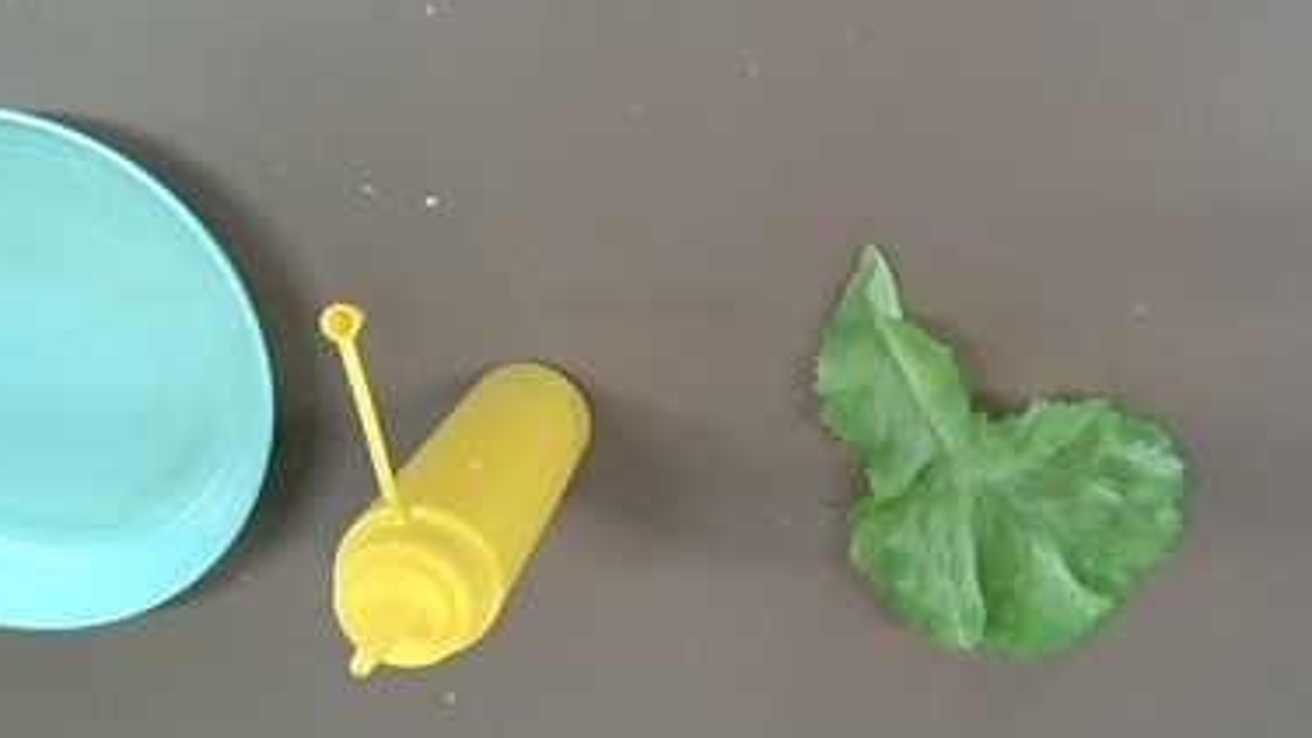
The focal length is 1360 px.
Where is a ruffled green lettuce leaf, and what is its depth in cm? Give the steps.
Location: (998, 484)
Edges: (816, 388), (1137, 587)
Size in the image = sqrt((1137 - 816)^2 + (587 - 388)^2) = 378 px
Physical size: about 14.7 cm
Distance = focal length * physical size / size in the image = 1360 * 14.7 / 378 = 52.9 cm
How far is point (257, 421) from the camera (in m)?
0.492
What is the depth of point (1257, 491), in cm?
51.4
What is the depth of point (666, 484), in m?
0.519
